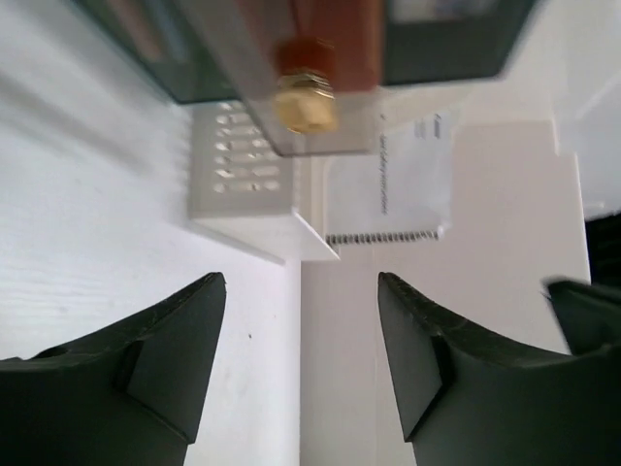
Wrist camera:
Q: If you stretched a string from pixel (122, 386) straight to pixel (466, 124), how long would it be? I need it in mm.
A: 809 mm
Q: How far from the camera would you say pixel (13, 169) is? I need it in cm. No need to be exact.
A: 16 cm
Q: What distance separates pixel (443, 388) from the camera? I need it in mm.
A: 74 mm
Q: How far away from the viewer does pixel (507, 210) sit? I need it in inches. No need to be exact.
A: 29 in
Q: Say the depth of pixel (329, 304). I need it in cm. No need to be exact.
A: 76 cm
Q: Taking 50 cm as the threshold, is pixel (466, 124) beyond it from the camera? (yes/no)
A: yes
